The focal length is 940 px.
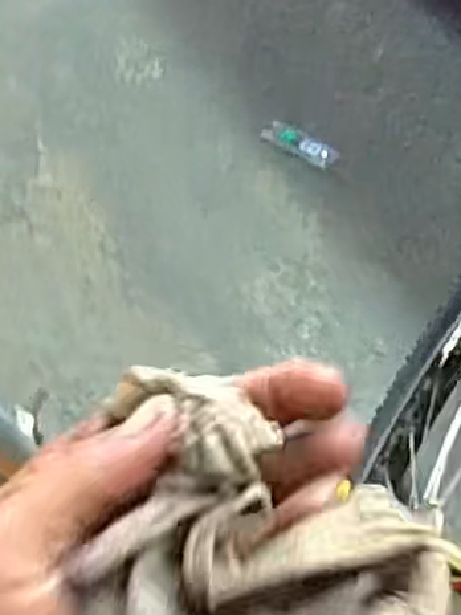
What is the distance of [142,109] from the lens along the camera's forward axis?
124.7 centimetres

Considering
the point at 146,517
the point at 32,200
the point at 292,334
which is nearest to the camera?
the point at 146,517

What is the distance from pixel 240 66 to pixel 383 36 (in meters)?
0.22

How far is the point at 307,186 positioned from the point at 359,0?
385 mm

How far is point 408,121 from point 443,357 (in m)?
0.52

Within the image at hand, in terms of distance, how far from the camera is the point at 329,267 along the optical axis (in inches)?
43.94

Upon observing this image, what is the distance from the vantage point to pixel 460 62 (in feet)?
4.26

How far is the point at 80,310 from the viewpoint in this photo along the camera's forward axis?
42.65 inches

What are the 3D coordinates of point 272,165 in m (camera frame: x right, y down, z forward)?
(0.054, -0.185, 1.212)

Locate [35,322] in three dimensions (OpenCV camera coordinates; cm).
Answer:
(-21.8, 1.5, 108.1)

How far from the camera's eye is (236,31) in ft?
4.49

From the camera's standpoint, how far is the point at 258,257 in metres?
1.12

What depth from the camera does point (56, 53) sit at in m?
1.31

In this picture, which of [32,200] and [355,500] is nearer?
[355,500]

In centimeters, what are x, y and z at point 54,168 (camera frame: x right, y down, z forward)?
(-22.3, -17.8, 120.6)

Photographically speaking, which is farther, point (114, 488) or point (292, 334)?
point (292, 334)

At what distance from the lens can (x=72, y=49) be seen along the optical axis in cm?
130.8

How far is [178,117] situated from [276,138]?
13.8cm

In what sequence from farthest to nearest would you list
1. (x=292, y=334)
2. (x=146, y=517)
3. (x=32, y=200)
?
1. (x=32, y=200)
2. (x=292, y=334)
3. (x=146, y=517)

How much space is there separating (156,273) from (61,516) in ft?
2.73

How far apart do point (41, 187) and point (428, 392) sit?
1.919 feet

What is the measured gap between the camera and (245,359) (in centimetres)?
105.6

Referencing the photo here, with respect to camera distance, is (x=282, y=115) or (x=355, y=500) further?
(x=282, y=115)
